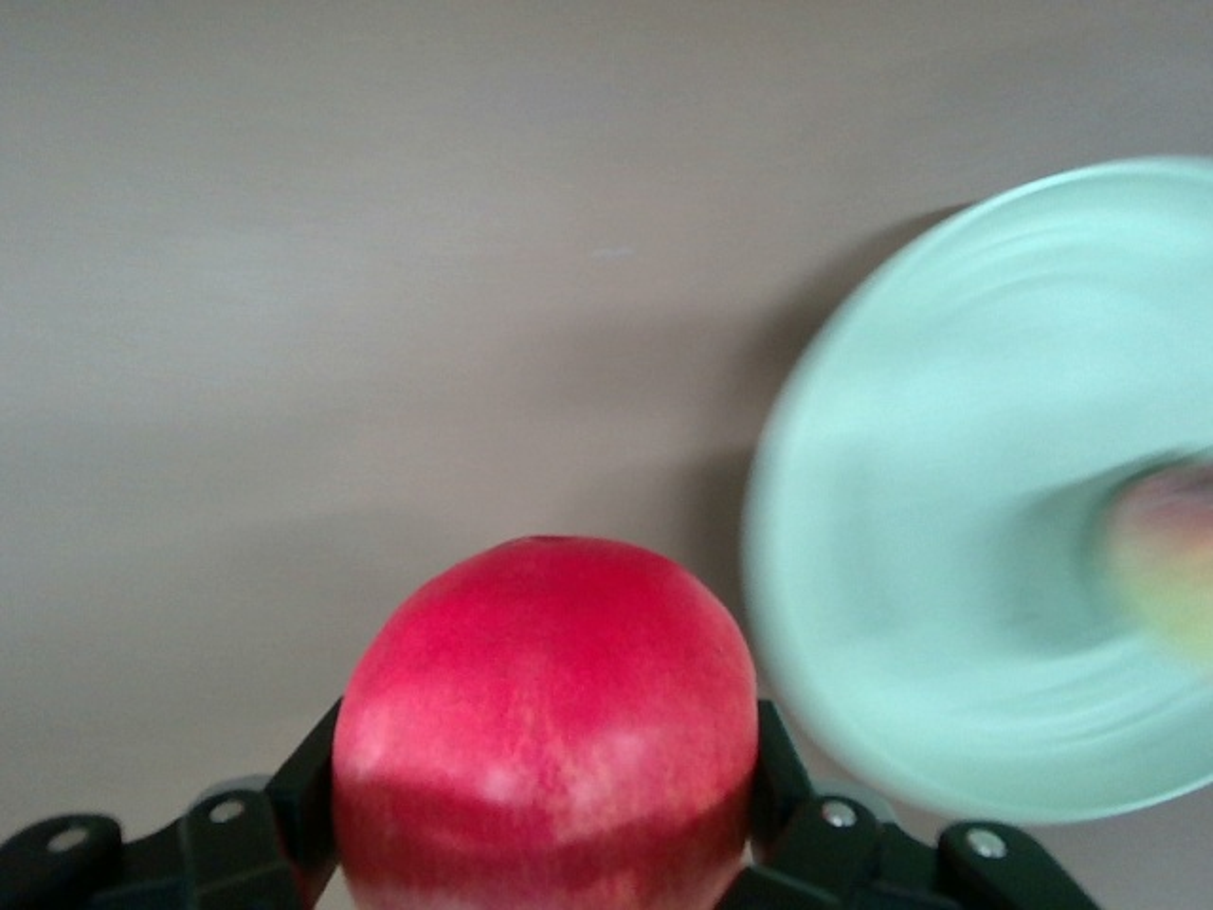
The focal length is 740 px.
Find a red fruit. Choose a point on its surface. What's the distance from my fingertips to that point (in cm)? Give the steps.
Where the fingertips would meet: at (563, 725), depth ≈ 16.4 cm
Red fruit: at (544, 744), depth ≈ 11.2 cm
Forward = object depth − fingertip depth = 11.2 − 16.4 = -5.2 cm
Right of the fingertips ≈ 0.1 cm
Down from the fingertips ≈ -1.6 cm
Distance = √(forward² + right² + down²) = √((-5.2)² + 0.1² + (-1.6)²) = 5.4 cm
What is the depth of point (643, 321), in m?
0.250
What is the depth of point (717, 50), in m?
0.234
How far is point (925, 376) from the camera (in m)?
0.249
